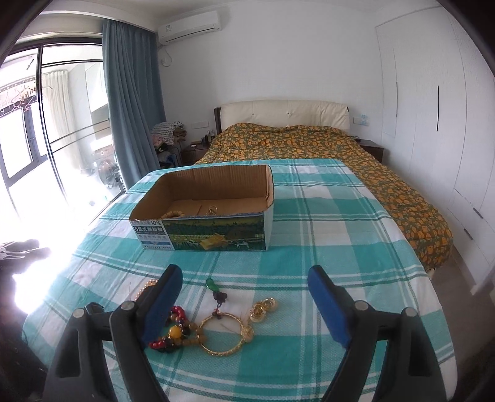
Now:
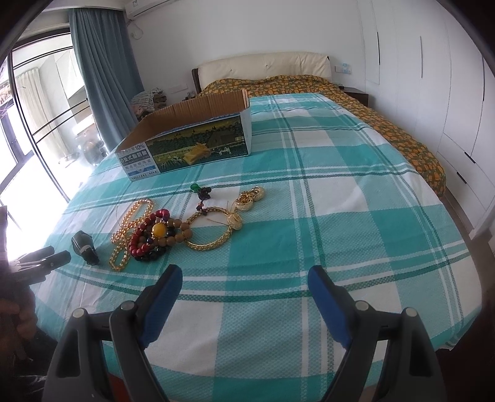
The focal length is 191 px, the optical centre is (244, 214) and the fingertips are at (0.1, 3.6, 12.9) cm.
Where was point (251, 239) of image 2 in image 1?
[260, 352]
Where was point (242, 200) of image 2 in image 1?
[256, 312]
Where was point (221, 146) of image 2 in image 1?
[240, 239]
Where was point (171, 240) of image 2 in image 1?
[186, 342]
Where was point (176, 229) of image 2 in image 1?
[191, 331]
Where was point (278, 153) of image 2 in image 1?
[296, 253]
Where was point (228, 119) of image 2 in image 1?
[251, 217]
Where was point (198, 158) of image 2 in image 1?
[215, 246]
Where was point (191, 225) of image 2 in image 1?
[206, 326]
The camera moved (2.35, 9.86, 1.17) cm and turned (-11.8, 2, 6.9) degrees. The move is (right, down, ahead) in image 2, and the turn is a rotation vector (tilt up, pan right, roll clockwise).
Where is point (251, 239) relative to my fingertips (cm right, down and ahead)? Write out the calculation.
Same point in image 1: (260, 352)
Lens distortion: too large to triangulate
Depth by eye ≈ 21.1 cm
Right of the camera = (x − centre x) × depth ÷ focal length = (251 − 244) × 21.1 ÷ 191 = 0.8 cm
Down from the camera = (y − centre y) × depth ÷ focal length = (239 − 214) × 21.1 ÷ 191 = 2.8 cm
Offset = (right, down, depth) − fingertips = (0.8, 2.8, 21.1) − (0.1, 3.6, 12.9) = (0.7, -0.8, 8.2) cm
Would closing now pinch that exact spot? no
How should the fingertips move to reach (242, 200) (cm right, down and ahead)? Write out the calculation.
Same point in image 1: (256, 312)
Lens distortion: too large to triangulate
Depth by eye ≈ 24.9 cm
Right of the camera = (x − centre x) × depth ÷ focal length = (242 − 244) × 24.9 ÷ 191 = -0.3 cm
Down from the camera = (y − centre y) × depth ÷ focal length = (200 − 214) × 24.9 ÷ 191 = -1.8 cm
Offset = (right, down, depth) − fingertips = (-0.3, -1.8, 24.9) − (0.1, 3.6, 12.9) = (-0.4, -5.4, 12.0) cm
Would closing now pinch that exact spot? no
